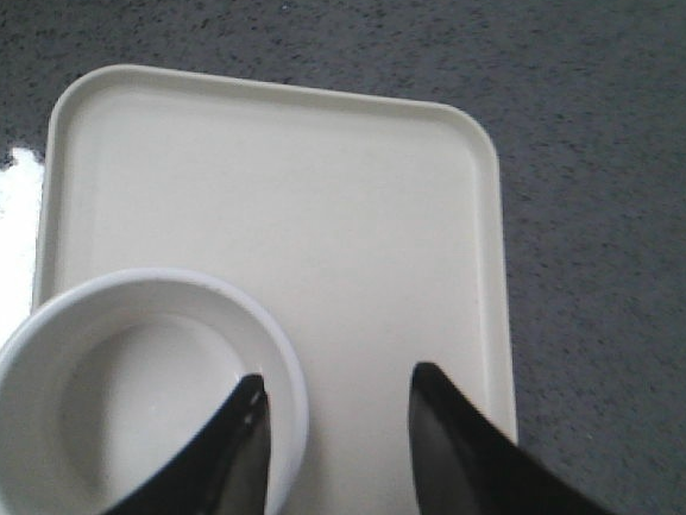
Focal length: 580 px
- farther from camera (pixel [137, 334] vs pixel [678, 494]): pixel [678, 494]
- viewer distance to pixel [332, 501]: 0.271 m
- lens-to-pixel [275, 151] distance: 0.295 m
